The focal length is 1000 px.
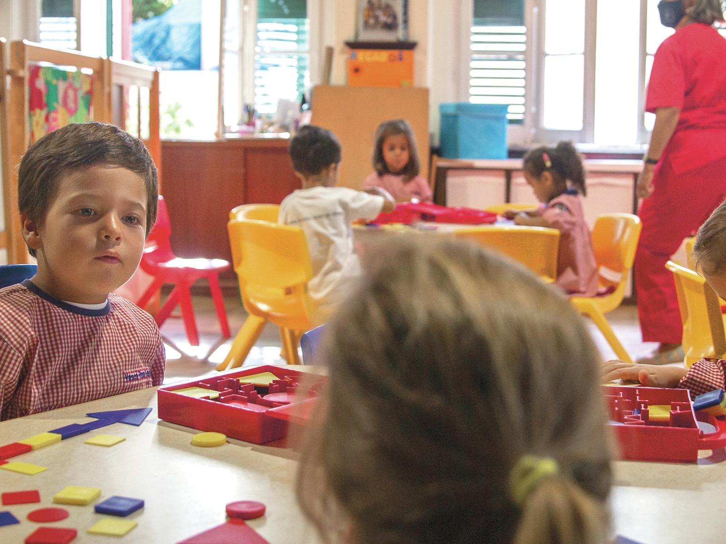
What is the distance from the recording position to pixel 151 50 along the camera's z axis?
22.8 ft

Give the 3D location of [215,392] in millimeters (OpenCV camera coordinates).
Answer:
(-194, 159, 1358)

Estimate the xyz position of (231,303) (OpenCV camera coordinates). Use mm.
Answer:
(-788, 187, 6163)

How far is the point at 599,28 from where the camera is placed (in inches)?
254

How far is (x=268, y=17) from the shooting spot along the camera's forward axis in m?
6.78

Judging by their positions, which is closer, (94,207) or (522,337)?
(522,337)

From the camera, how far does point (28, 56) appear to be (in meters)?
4.00

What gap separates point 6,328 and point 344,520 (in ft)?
3.17

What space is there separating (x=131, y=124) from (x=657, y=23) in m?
3.40

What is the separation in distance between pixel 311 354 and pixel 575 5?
17.8ft

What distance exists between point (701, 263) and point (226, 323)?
3718mm

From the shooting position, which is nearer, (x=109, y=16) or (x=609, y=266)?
(x=609, y=266)

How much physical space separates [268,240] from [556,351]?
2.98 meters

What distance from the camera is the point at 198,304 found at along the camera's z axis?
615 centimetres

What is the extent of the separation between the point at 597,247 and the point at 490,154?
1.96 m

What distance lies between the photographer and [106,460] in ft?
3.89

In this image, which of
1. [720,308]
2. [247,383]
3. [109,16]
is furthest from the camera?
[109,16]

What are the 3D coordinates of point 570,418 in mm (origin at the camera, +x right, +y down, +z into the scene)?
(126, 88, 596)

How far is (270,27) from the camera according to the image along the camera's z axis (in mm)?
6777

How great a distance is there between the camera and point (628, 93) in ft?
21.2

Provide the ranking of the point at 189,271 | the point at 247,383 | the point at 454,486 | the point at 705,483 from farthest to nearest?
the point at 189,271 > the point at 247,383 > the point at 705,483 > the point at 454,486

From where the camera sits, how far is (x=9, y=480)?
1114mm

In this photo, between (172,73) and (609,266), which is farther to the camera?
(172,73)
